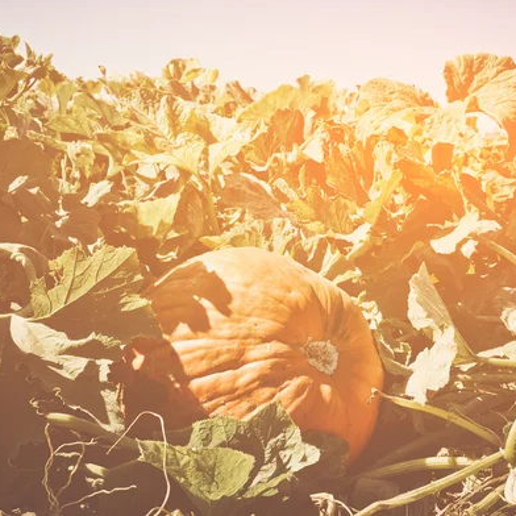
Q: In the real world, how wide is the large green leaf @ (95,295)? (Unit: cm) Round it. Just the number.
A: 15
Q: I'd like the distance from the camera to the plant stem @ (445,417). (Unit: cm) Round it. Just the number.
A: 101
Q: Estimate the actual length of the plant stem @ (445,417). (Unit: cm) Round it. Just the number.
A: 20
